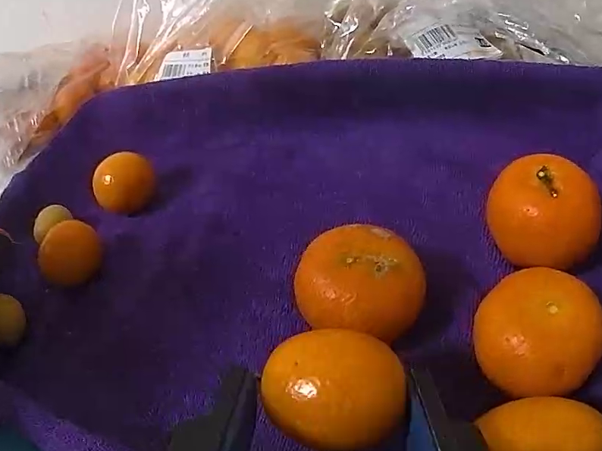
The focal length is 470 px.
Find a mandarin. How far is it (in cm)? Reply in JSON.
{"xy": [332, 389], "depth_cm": 10.1}
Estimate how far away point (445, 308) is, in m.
0.156
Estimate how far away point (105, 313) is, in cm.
19.1
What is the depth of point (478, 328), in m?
0.130
